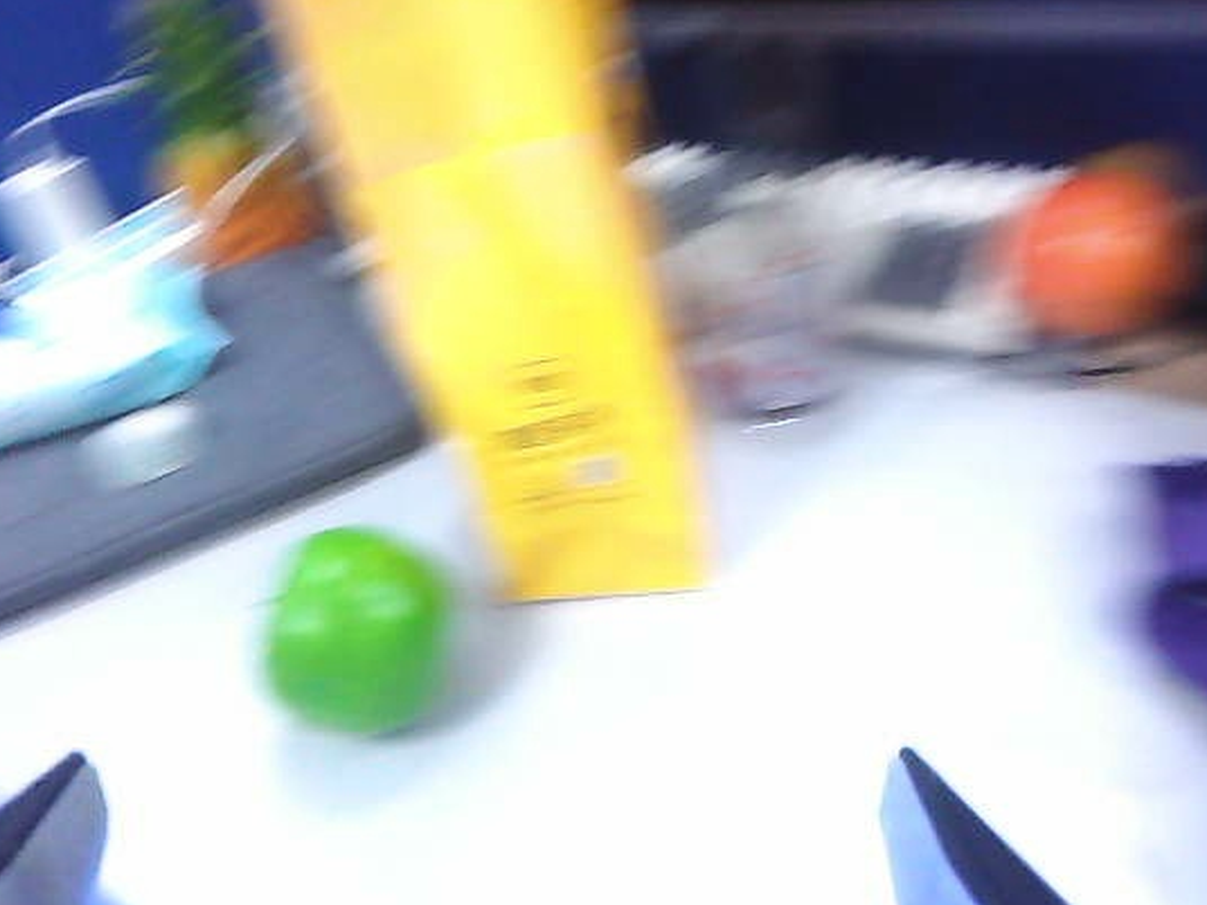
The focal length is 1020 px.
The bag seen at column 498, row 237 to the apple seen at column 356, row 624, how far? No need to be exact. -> 0.15 m
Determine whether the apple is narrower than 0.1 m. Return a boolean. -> True
